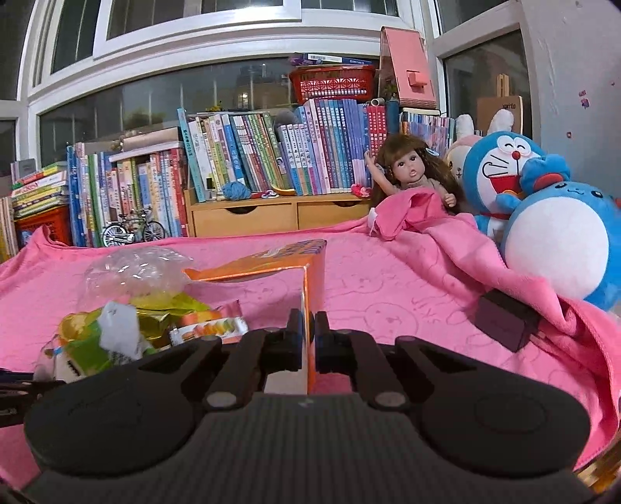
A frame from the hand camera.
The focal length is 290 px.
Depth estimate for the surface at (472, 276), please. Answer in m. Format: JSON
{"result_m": 0.302}
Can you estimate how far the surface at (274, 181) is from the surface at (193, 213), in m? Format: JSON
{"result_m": 0.208}
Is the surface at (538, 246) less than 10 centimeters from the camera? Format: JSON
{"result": false}
